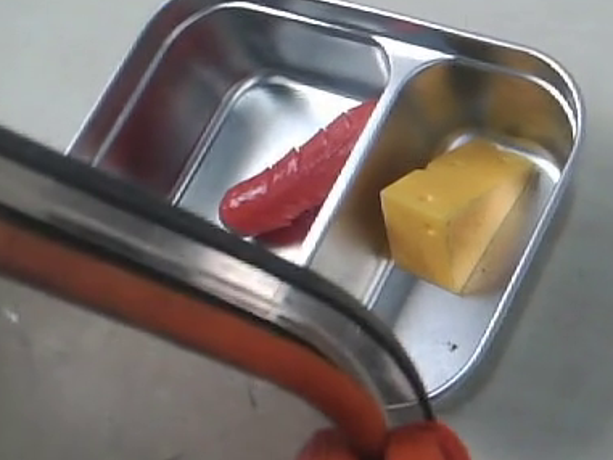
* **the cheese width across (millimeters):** 46
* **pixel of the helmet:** Not visible
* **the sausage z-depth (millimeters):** 357
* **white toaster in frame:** No
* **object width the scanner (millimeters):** Can't see any scanner
